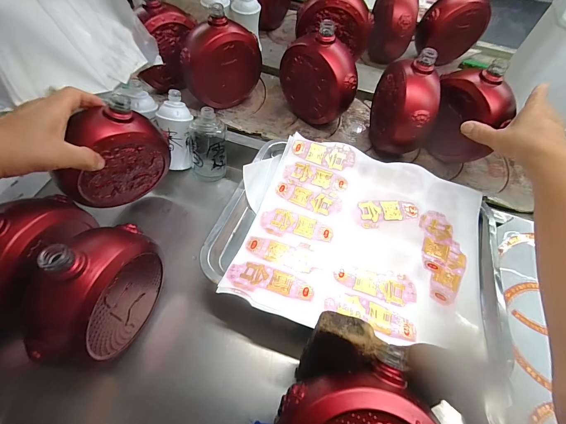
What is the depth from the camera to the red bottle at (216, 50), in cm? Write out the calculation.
Edges: (247, 29), (193, 95)
Real span parallel to the image plane ≈ 14.8 cm
Span in the image = √((247 - 193)² + (95 - 29)²) = 85 px
Focal length ≈ 290 px
Depth = focal length × real span / span in the image = 290 × 14.8 / 85 = 50.5 cm
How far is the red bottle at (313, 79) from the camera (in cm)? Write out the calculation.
Edges: (296, 38), (339, 116)
Real span parallel to the image plane ≈ 15.1 cm
Span in the image = √((339 - 296)² + (116 - 38)²) = 89 px
Depth = focal length × real span / span in the image = 290 × 15.1 / 89 = 49.2 cm
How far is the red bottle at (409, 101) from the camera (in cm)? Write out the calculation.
Edges: (425, 48), (409, 151)
Real span parallel to the image plane ≈ 16.5 cm
Span in the image = √((425 - 409)² + (151 - 48)²) = 104 px
Depth = focal length × real span / span in the image = 290 × 16.5 / 104 = 46.0 cm
